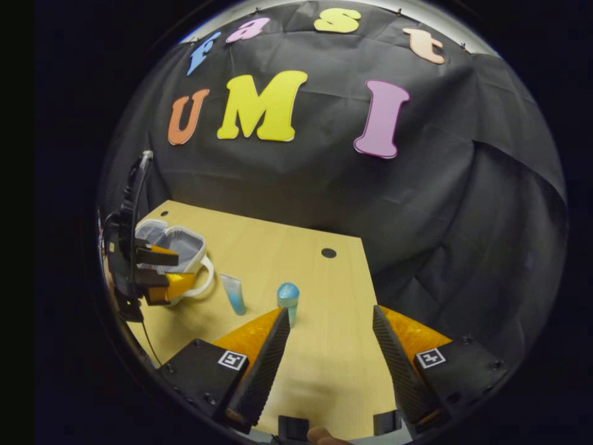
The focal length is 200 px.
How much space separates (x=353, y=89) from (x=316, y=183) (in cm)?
42.3

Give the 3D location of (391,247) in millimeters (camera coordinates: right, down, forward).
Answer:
(420, 120, 826)

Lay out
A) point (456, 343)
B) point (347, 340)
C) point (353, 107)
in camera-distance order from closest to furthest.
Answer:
point (456, 343) → point (347, 340) → point (353, 107)

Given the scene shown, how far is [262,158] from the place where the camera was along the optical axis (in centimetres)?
72.4

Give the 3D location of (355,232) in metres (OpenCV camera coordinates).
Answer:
(0.244, 0.042, 0.816)

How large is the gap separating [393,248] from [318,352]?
0.641 metres

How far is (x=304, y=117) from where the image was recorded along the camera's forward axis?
2.054 feet

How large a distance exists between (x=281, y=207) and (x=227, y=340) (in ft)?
2.414

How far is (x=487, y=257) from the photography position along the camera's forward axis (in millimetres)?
514

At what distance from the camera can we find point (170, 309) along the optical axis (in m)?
0.405

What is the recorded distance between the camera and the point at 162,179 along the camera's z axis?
0.797 meters

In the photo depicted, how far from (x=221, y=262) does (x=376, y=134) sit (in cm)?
70.5

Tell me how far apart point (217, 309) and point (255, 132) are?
0.664 metres

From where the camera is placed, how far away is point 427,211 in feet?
2.325

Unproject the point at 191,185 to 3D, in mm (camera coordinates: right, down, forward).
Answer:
(-485, -201, 825)

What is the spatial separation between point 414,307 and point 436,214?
0.587 m

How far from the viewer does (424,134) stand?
1.885 feet

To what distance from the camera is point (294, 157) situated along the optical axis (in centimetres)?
70.5

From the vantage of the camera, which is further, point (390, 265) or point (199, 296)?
point (390, 265)

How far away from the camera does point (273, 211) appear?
829mm

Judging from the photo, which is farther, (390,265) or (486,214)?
(390,265)

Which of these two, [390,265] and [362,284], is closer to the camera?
[362,284]

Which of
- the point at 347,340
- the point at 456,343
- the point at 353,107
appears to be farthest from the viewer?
the point at 353,107
